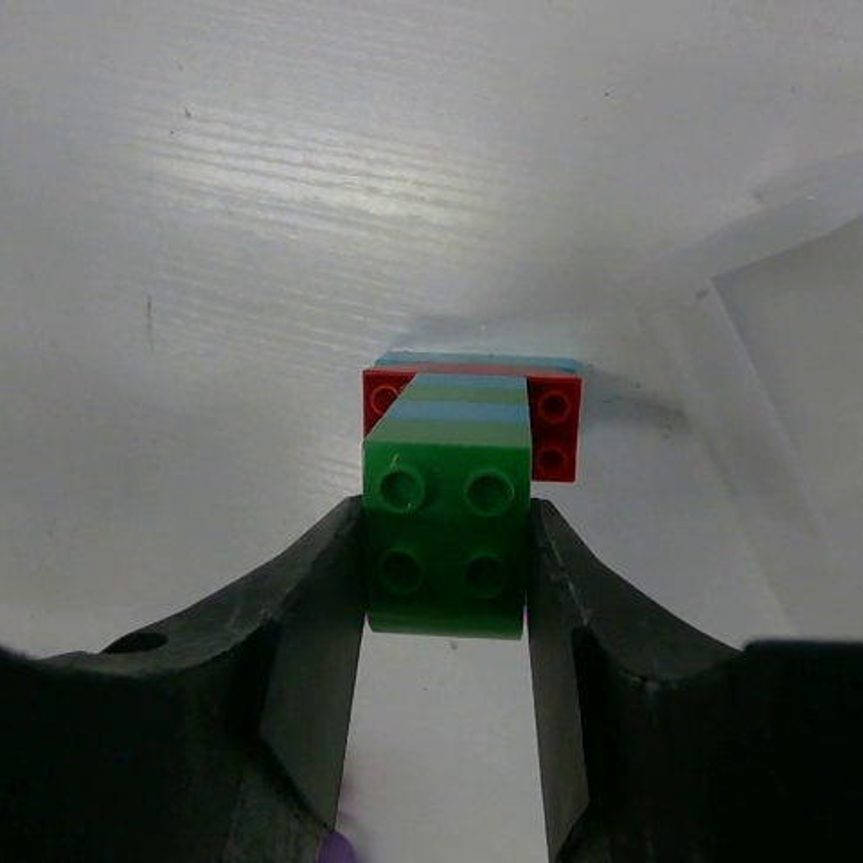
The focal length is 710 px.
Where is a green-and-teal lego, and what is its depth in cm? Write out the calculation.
Pixel: (444, 459)
Edge pixels: (363, 502), (529, 508)
Span in pixels = √((529 - 363)² + (508 - 502)²) = 166 px
True span ≈ 3.1 cm
Distance from the camera = focal length × true span / span in pixels = 710 × 3.1 / 166 = 13.3 cm
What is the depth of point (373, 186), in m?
0.228
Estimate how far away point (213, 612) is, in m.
0.088
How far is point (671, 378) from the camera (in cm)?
23.7
